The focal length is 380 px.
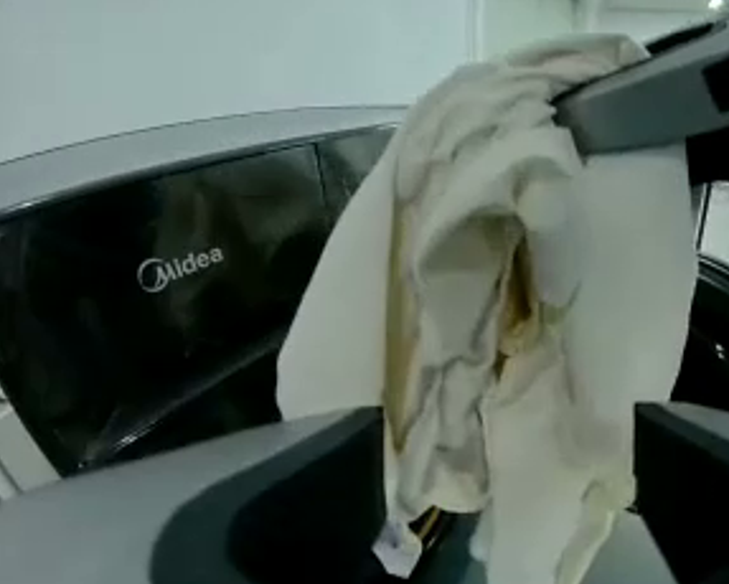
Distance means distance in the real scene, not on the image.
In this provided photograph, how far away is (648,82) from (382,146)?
22.4cm

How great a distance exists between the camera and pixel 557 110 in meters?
0.119

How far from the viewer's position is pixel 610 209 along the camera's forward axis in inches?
4.46

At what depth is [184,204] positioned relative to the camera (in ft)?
0.671

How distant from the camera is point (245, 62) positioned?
0.926m

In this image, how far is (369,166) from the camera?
0.952 feet

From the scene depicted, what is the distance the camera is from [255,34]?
0.915 m

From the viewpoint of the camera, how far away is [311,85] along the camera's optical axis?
43.45 inches

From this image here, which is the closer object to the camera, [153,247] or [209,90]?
[153,247]

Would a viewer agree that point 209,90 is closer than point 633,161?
No

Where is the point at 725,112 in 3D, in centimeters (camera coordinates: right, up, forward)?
(11.9, 6.0, 8.2)

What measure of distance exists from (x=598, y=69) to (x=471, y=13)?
2.027 meters

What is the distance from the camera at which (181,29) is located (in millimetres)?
783

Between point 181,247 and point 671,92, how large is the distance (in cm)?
23.5

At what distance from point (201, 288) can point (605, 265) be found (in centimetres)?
20.3

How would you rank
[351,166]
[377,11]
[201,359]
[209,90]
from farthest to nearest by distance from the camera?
[377,11], [209,90], [351,166], [201,359]

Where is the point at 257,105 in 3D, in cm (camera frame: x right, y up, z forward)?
(-31.0, 48.1, 99.9)
